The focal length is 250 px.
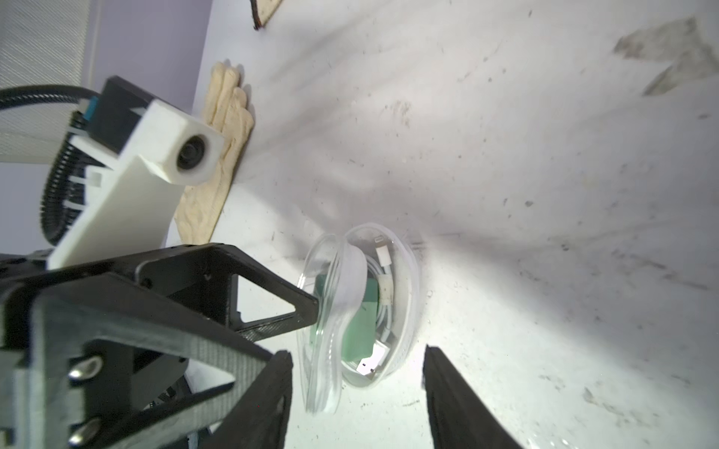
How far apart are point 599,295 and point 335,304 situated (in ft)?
0.409

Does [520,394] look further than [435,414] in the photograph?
Yes

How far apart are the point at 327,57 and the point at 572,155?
20.0cm

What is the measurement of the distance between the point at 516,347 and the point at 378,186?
12.1 cm

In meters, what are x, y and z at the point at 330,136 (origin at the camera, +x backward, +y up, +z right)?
(-0.220, 0.067, -0.021)

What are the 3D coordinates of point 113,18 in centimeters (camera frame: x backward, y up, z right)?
(-35.4, 26.4, -34.0)

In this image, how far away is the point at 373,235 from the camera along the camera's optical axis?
0.608 ft

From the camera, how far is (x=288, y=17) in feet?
0.882

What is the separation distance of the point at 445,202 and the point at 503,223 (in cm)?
3.4

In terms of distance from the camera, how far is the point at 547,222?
12.5 centimetres

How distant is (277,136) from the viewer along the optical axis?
0.270m

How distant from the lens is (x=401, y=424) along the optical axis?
6.50 inches

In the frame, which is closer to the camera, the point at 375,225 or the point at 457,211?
the point at 457,211

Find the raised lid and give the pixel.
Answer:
(323, 373)

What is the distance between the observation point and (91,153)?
4.43 inches

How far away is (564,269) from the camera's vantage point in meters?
0.119

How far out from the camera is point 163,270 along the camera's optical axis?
130 millimetres

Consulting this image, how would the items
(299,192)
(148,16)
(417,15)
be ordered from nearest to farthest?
(417,15) < (299,192) < (148,16)
